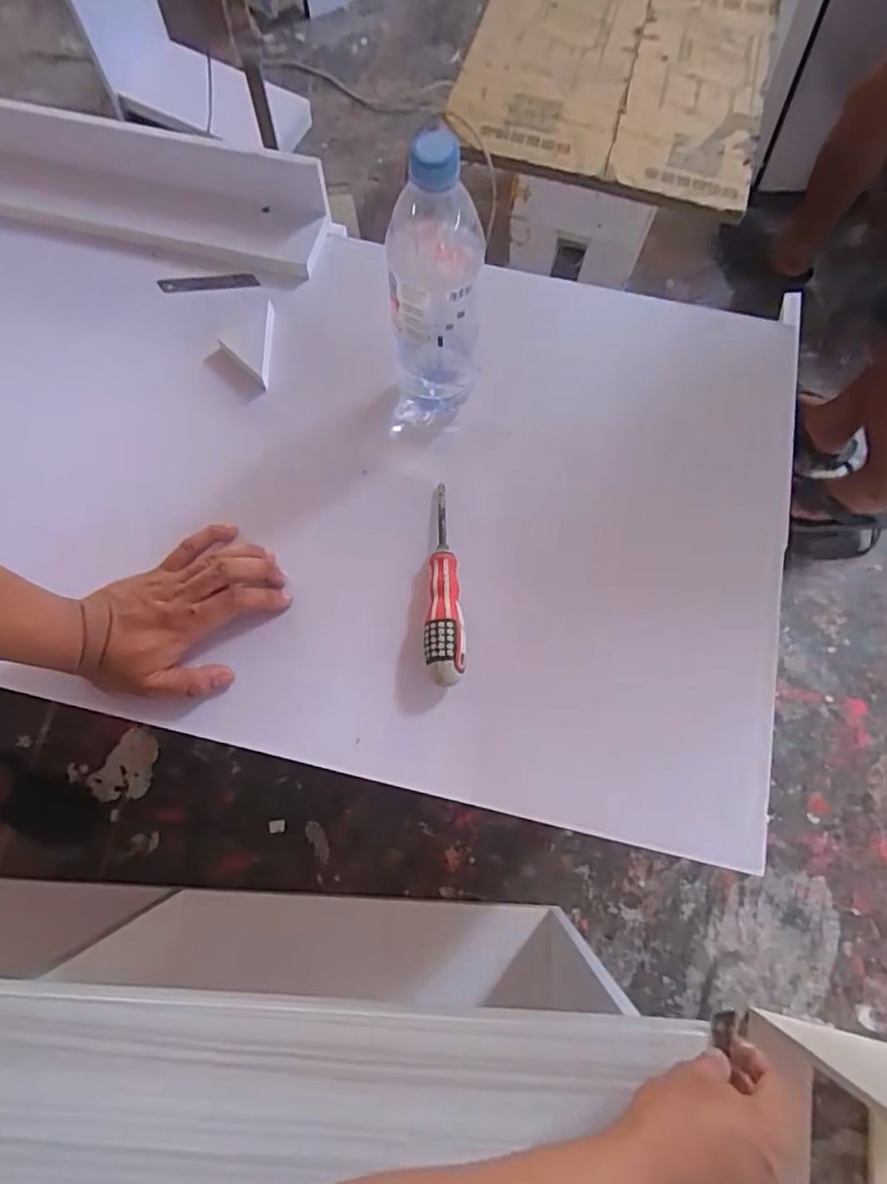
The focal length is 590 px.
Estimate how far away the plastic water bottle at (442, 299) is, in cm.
47.2
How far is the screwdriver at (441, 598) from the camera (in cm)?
50.8
